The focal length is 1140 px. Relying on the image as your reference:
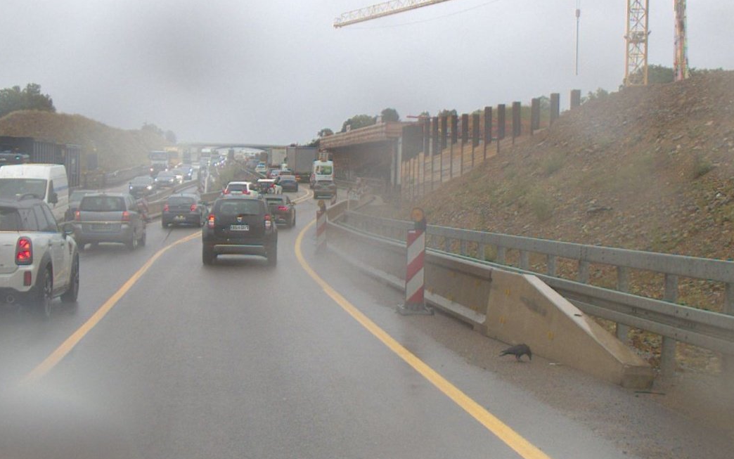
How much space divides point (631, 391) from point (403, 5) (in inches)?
306

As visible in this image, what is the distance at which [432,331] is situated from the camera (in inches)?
660

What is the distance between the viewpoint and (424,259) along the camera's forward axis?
16.8 metres

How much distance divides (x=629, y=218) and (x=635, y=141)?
790 cm

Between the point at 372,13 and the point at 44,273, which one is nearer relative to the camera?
the point at 44,273

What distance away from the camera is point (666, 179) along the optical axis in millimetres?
27140

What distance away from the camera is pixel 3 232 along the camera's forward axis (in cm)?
1370

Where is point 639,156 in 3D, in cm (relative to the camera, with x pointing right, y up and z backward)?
(711, 184, -3066)

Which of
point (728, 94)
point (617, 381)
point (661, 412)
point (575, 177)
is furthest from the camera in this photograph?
point (575, 177)

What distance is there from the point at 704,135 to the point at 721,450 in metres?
22.1

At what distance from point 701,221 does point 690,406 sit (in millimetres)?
13137

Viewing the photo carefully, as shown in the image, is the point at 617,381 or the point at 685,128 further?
the point at 685,128

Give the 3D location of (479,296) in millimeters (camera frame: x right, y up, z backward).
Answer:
(1609, -923, -16755)

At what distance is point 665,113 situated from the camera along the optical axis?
109ft

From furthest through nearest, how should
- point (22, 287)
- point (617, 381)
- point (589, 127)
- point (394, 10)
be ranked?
point (589, 127) → point (394, 10) → point (22, 287) → point (617, 381)

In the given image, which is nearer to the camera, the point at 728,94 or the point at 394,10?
the point at 394,10

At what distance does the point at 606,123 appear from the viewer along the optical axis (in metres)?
37.4

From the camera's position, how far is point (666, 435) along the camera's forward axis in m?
8.32

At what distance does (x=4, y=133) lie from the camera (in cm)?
1355

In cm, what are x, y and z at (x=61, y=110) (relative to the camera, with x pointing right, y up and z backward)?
(-377, 140, -1373)

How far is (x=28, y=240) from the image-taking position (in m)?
13.6

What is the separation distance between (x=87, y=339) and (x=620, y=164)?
828 inches

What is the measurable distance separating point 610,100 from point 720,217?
2001 centimetres
